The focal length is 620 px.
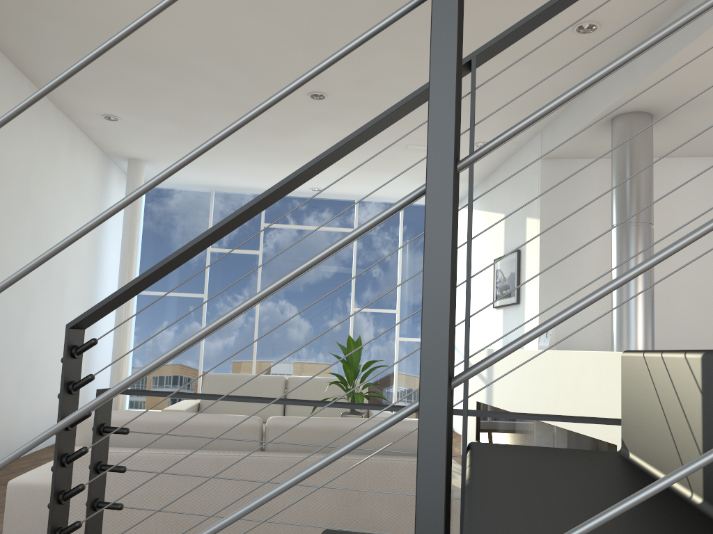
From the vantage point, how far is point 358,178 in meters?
5.84

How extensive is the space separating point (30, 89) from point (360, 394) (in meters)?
2.84

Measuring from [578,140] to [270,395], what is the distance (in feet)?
9.28

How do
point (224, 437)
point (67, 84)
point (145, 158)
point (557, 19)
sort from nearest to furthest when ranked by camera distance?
1. point (224, 437)
2. point (557, 19)
3. point (67, 84)
4. point (145, 158)

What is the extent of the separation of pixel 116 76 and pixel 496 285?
10.6 feet

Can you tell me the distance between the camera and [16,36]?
333cm

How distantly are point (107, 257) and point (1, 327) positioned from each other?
2.01m

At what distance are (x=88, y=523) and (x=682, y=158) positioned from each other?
4.28 metres

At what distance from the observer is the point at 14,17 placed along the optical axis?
3122mm

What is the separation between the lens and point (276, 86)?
383cm

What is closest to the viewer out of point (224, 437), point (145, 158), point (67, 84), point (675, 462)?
point (675, 462)

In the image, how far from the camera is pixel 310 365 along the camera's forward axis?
6.53 meters

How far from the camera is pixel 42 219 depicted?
4202 mm

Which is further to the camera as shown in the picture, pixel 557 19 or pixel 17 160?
pixel 17 160

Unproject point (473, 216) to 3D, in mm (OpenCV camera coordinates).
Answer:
(1142, -649, 6010)

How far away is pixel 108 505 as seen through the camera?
113 cm

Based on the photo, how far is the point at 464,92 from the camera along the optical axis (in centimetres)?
381

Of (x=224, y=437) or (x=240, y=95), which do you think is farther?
(x=240, y=95)

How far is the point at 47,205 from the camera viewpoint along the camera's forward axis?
4270 millimetres

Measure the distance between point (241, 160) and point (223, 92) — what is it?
4.87 feet

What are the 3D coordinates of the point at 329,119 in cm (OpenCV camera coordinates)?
(-19, -116, 435)

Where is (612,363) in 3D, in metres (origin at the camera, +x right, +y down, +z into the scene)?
(1.10, 0.34, 2.65)

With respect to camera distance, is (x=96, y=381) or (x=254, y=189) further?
(x=254, y=189)
